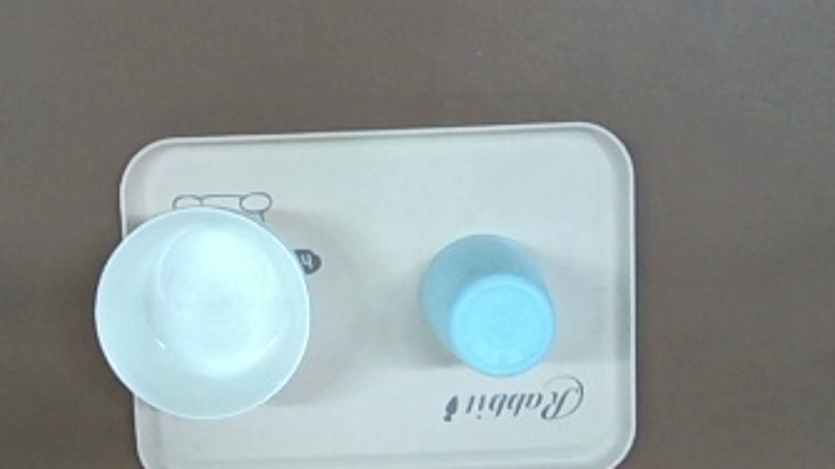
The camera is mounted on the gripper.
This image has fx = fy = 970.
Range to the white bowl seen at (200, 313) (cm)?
Close to 57.7 centimetres.

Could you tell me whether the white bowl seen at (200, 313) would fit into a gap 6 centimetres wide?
Nope.

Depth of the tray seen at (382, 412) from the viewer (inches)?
Roughly 23.6 inches from the viewpoint.

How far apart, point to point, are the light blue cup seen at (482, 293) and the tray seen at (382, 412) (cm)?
Around 14.1 centimetres, point to point.

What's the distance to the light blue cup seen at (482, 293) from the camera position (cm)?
Depth: 49.6 centimetres.

